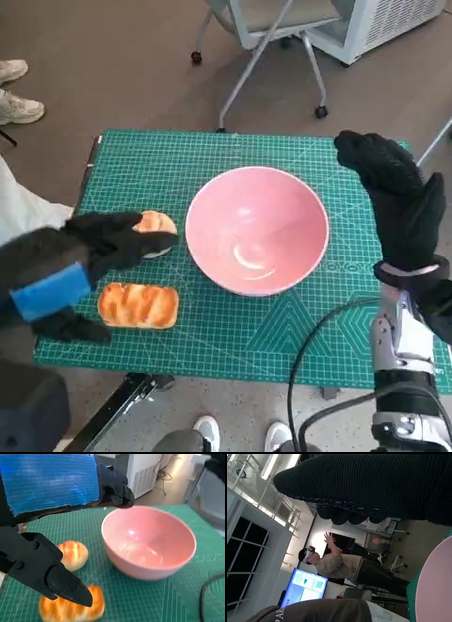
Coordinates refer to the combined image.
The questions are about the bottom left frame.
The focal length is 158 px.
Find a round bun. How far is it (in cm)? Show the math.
Position in the image: (73, 554)
Edge pixels: (67, 540), (80, 568)
Span in the image = √((80 - 67)² + (568 - 540)²) = 31 px
True span ≈ 6.9 cm
Depth = focal length × true span / span in the image = 158 × 6.9 / 31 = 35.2 cm
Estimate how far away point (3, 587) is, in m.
0.33
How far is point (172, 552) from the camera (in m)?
0.36
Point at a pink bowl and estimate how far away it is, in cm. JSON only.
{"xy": [149, 543], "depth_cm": 41.5}
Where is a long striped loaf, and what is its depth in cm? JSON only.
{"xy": [71, 606], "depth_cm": 25.7}
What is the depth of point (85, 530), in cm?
47.4
